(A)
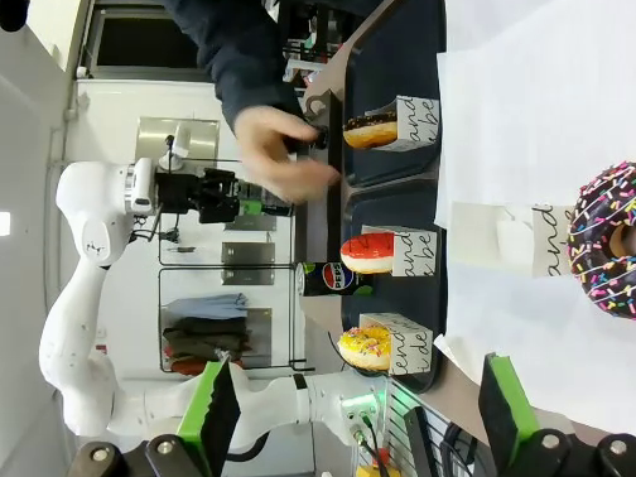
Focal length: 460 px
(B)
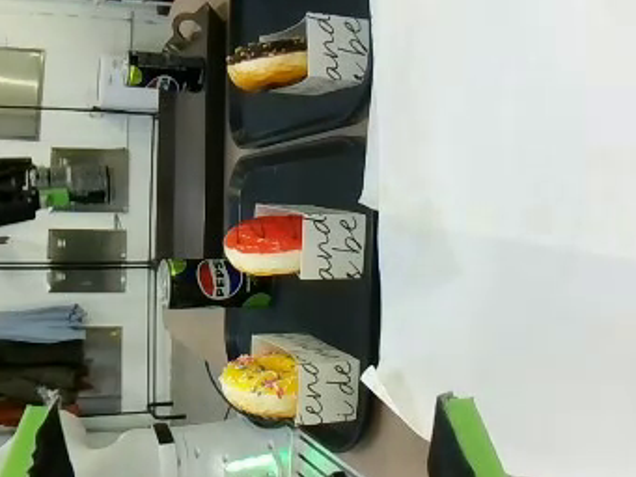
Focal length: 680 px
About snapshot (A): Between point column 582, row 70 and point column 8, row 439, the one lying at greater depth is point column 8, row 439.
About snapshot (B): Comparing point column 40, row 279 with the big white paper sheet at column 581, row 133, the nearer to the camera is the big white paper sheet at column 581, row 133.
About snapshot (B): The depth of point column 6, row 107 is 3.36 m.
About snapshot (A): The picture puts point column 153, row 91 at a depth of 3.51 m.
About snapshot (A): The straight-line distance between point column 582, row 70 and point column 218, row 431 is 0.32 m.
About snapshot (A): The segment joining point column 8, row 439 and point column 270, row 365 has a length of 2.28 m.
